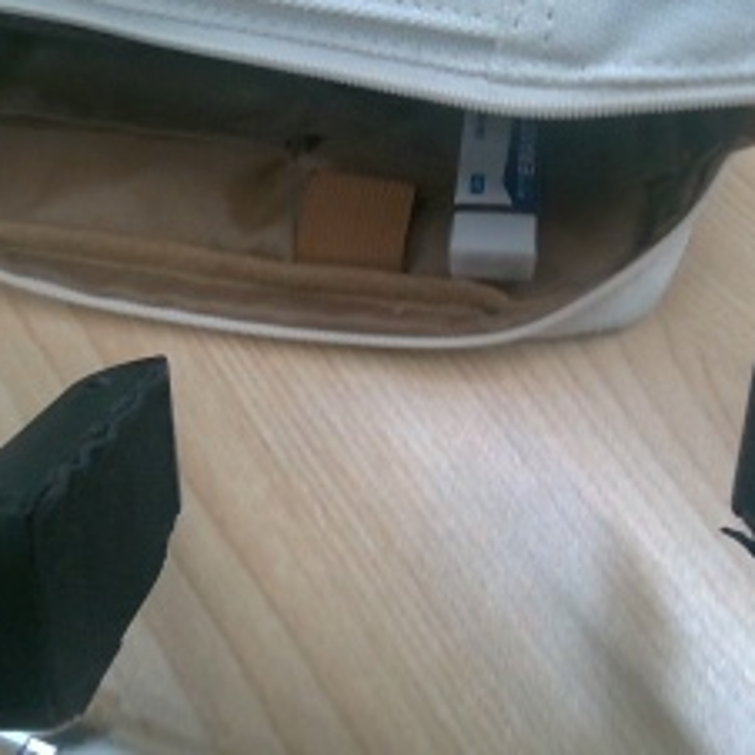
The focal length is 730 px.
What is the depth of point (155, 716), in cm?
13.3
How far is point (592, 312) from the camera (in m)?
0.15
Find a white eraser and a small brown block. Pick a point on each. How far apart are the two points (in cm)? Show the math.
White eraser: pixel (499, 205), depth ≈ 15.7 cm
Small brown block: pixel (355, 215), depth ≈ 16.6 cm
Gap across the image ≈ 3.2 cm
Depth gap = 16.6 − 15.7 = 0.9 cm
Total distance = √(gap across the image² + depth gap²) = √(3.2² + 0.9²) = 3.3 cm
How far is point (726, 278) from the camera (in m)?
0.16
